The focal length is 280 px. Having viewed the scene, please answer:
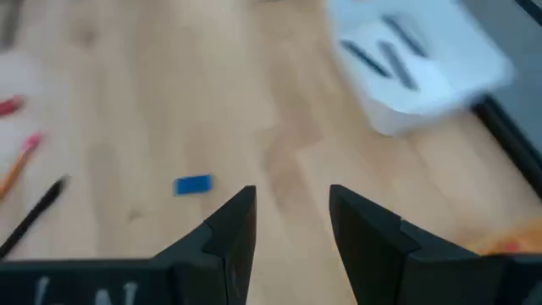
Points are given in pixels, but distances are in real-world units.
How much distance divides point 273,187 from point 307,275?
110 mm

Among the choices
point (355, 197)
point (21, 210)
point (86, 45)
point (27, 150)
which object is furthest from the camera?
point (86, 45)

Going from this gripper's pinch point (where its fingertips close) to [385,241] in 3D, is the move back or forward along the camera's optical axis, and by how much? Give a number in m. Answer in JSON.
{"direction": "back", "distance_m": 0.040}

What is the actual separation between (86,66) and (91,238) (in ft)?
0.958

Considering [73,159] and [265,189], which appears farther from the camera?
[73,159]

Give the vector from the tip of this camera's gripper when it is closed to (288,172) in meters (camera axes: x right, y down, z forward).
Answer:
(0.013, 0.009, 0.247)

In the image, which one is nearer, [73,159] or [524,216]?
[524,216]

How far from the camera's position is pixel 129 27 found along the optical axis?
1.598 feet

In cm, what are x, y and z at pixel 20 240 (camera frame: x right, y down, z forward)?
(-33.5, 11.9, 36.5)

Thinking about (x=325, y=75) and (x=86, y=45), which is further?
(x=86, y=45)

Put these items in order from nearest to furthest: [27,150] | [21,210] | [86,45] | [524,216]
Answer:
1. [524,216]
2. [21,210]
3. [27,150]
4. [86,45]

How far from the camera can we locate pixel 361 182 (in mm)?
341

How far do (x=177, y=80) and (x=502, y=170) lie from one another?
0.458m

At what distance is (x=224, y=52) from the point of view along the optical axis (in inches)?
17.35

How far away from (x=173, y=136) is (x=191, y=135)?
0.028 meters

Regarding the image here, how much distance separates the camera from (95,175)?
0.387 meters

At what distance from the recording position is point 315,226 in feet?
1.078

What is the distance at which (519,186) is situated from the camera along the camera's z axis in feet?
1.040

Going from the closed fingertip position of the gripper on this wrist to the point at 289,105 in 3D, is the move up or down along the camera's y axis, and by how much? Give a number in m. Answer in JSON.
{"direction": "up", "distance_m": 0.084}

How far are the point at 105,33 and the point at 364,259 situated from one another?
0.575 meters

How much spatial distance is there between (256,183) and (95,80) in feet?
1.076

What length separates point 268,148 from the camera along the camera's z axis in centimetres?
37.2

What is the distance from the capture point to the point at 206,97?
0.413m

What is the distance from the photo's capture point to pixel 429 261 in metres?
0.056

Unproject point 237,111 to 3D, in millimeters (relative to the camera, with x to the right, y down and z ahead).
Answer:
(-48, -58, 399)

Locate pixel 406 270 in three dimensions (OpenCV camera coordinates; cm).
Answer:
(3.1, 2.7, 6.1)

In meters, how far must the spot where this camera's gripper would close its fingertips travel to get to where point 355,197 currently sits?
0.024
